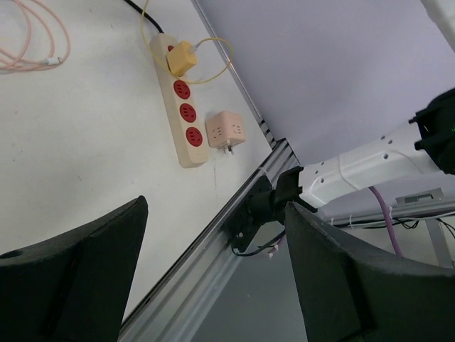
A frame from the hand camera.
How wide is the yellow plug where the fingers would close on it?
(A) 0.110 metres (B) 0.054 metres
B

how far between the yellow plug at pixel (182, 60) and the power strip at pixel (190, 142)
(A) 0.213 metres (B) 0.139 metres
B

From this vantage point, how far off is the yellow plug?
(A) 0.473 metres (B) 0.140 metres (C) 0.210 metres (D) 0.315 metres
A

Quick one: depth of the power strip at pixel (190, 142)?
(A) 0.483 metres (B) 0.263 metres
A

